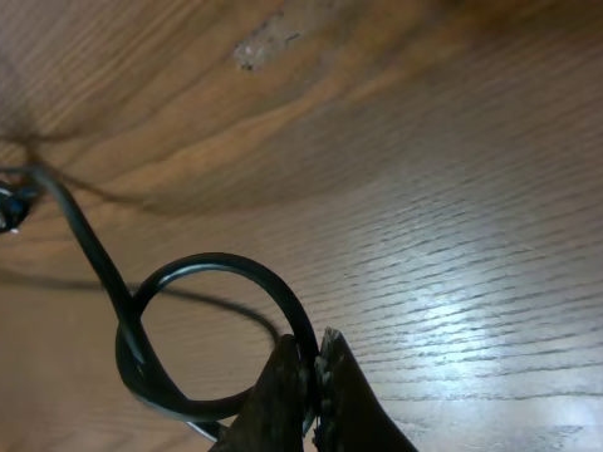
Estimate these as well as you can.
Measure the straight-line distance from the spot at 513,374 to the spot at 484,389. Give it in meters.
About 0.017 m.
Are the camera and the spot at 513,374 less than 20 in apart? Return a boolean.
True
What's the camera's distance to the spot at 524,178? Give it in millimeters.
About 167 mm.
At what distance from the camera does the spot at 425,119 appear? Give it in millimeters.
About 177 mm.
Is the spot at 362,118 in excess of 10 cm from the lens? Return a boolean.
True
